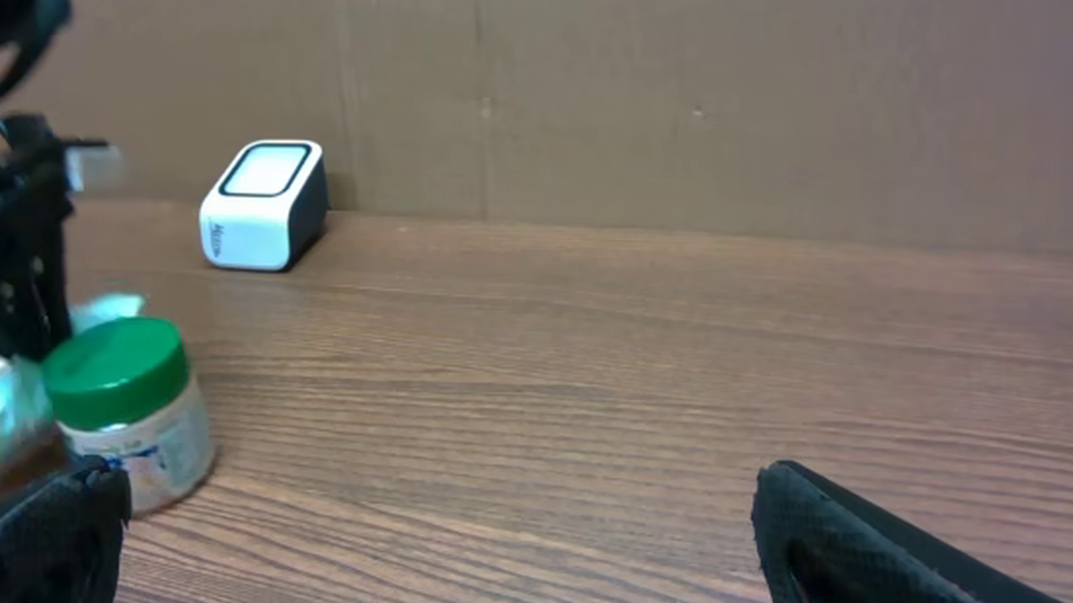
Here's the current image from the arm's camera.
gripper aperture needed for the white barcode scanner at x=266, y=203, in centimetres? Looks like 11.5 centimetres.
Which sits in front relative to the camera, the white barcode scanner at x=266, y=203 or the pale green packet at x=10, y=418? the pale green packet
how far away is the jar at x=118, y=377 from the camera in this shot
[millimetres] It's roughly 299 millimetres from the lens.
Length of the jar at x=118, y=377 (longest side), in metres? It measures roughly 0.101 metres.
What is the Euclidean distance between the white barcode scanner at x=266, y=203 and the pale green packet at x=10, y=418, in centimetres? Roughly 27.3 centimetres.
